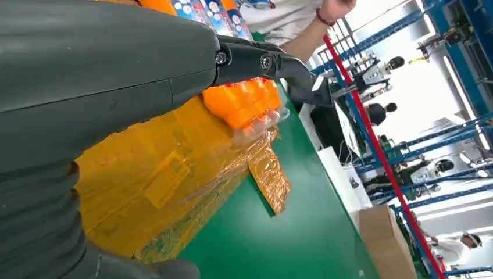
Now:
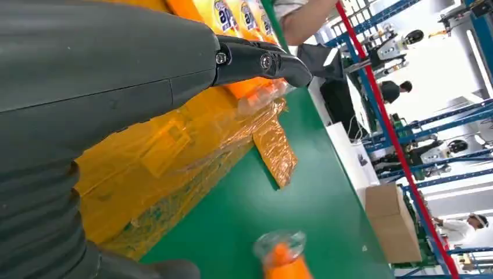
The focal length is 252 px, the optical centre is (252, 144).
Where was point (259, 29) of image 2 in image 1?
hidden
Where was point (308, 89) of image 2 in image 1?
[299, 116]
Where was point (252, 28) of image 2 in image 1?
hidden
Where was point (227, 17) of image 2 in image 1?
hidden
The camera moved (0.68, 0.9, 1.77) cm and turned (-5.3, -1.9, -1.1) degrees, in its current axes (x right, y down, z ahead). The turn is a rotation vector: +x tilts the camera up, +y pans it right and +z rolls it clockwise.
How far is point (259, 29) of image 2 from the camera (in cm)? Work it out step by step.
In image 1: hidden, so can't triangulate
Estimated depth ≈ 48.6 cm
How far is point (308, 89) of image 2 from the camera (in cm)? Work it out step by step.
In image 1: (299, 116)
Lens distortion: small
With the camera's turn undone = (299, 116) rotated by (5.3, 1.9, 1.1) degrees = (309, 93)
Disparity in y = 93 − 89 = 4 px, too small to triangulate
Estimated depth ≈ 91.9 cm
